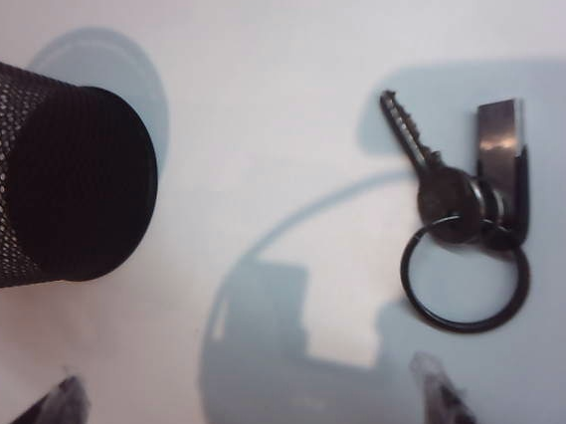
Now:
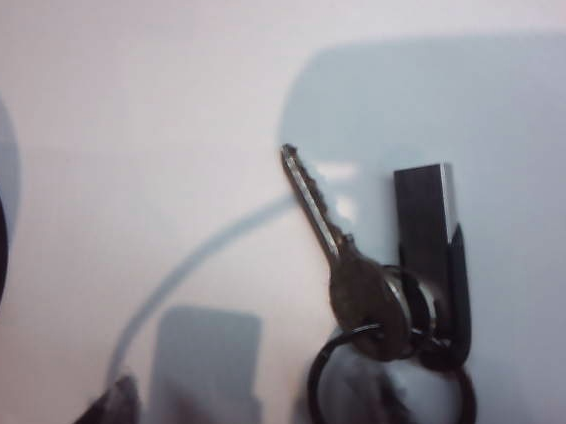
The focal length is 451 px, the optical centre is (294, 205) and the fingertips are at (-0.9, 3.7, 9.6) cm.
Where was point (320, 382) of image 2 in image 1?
[410, 258]
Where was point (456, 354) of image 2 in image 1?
[516, 237]
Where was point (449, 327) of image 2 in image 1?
[512, 220]
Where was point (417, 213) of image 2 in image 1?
[494, 137]
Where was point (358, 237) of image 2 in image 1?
[444, 154]
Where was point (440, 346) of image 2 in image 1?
[504, 232]
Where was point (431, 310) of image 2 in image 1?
[500, 206]
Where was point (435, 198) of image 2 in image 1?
[509, 125]
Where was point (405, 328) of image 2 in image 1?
[479, 217]
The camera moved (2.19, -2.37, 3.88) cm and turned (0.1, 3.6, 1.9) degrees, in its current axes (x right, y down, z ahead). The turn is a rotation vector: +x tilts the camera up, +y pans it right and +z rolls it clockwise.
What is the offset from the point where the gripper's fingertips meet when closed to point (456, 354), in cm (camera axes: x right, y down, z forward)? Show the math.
Match in image 1: (516, 237)
Lens distortion: small
Corrected for the turn = (516, 237) rotated by (-0.1, -3.6, -1.9) degrees = (483, 230)
Disparity in y = 230 − 354 = -124 px
Pixels from centre = 230 − 205 = 25 px
Depth = (focal length × move down − pixels from centre × move ahead) / disparity = (451 × (-2.37) − 25 × 3.88) / (-124) = (-1068.87 − 97) / (-124) = -1165.87 / (-124) = 9.4 cm
Right of the camera = (x − centre x) × depth / focal length = (456 − 294) × 9.4 / 451 = 3.4 cm
Down from the camera = (y − centre y) × depth / focal length = (354 − 205) × 9.4 / 451 = 3.1 cm
From the fingertips = (right, down, depth) − fingertips = (3.4, 3.1, 9.4) − (-0.9, 3.7, 9.6) = (4.3, -0.6, -0.2) cm
Would the fingertips close on that exact spot? maybe
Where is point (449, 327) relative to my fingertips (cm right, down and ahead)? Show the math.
Match in image 1: (512, 220)
Lens distortion: small
Corrected for the turn = (512, 220) rotated by (-0.1, -3.6, -1.9) degrees = (478, 214)
Disparity in y = 214 − 327 = -113 px
Pixels from centre = 214 − 205 = 9 px
Depth = (focal length × move down − pixels from centre × move ahead) / disparity = (451 × (-2.37) − 9 × 3.88) / (-113) = (-1068.87 − 34.92) / (-113) = -1103.79 / (-113) = 9.8 cm
Right of the camera = (x − centre x) × depth / focal length = (449 − 294) × 9.8 / 451 = 3.4 cm
Down from the camera = (y − centre y) × depth / focal length = (327 − 205) × 9.8 / 451 = 2.7 cm
From the fingertips = (right, down, depth) − fingertips = (3.4, 2.7, 9.8) − (-0.9, 3.7, 9.6) = (4.3, -1.0, 0.2) cm
Would the fingertips close on that exact spot? maybe
